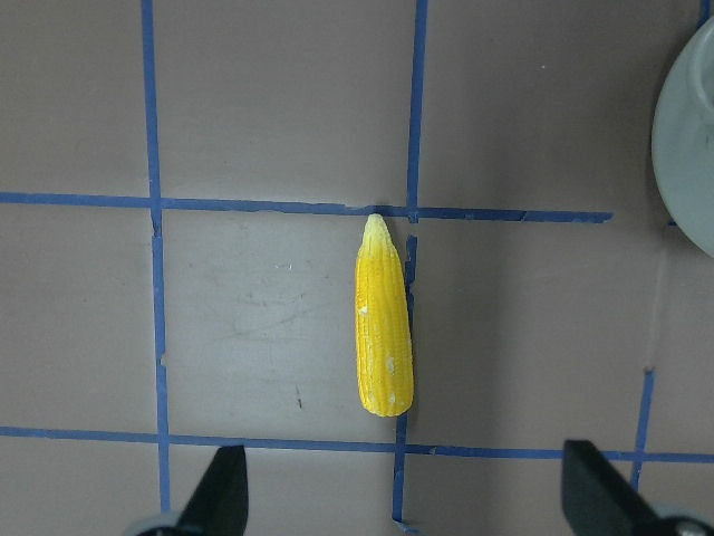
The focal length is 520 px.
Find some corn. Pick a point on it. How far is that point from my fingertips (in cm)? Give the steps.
Where the fingertips would meet: pixel (400, 455), depth ≈ 16.0 cm
Corn: pixel (385, 376), depth ≈ 45.5 cm
Forward = object depth - fingertip depth = 45.5 - 16.0 = 29.5 cm
Right of the fingertips ≈ 0.9 cm
Down from the fingertips ≈ 3.8 cm
Distance = √(forward² + right² + down²) = √(29.5² + 0.9² + 3.8²) = 29.8 cm
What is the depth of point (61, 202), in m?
0.48
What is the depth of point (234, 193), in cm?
47.8
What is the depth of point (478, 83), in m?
0.46
